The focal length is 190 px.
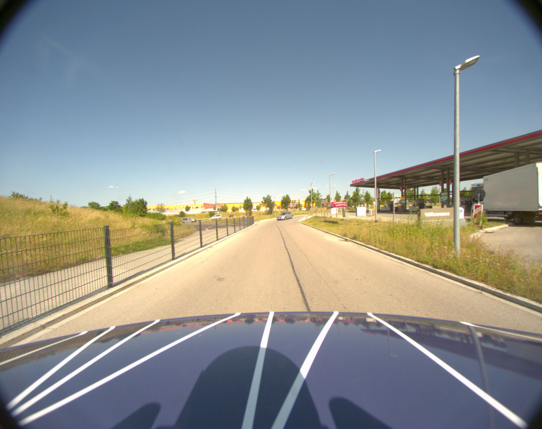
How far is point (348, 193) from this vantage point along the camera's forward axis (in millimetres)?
60057

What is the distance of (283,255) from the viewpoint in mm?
7806

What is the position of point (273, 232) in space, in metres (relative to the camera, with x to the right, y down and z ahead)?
(0.11, 1.43, 16.86)

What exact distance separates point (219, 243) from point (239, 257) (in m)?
4.07

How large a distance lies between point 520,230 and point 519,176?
2.90m

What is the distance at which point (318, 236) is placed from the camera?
13223 millimetres

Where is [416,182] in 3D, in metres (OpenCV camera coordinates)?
(27.52, -6.48, 36.18)

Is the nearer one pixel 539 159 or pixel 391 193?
pixel 539 159

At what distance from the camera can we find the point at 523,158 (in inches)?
769

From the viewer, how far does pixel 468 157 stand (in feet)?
61.1

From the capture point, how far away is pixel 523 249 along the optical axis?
668 cm

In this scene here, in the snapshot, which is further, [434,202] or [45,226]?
[434,202]

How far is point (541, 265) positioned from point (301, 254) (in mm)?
6708

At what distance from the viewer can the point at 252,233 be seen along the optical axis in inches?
688

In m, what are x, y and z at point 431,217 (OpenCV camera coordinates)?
(8.14, 0.02, 9.69)

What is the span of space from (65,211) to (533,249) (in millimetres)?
27140

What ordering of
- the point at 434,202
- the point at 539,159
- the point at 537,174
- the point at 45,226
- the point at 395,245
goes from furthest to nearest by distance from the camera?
1. the point at 434,202
2. the point at 539,159
3. the point at 45,226
4. the point at 537,174
5. the point at 395,245

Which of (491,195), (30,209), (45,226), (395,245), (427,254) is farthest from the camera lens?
(30,209)

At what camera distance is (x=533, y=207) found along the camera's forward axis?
9398mm

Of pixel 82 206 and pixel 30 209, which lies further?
pixel 82 206

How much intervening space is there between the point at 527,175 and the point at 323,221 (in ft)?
45.3

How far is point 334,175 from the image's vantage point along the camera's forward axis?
21598 mm

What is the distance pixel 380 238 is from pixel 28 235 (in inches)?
710
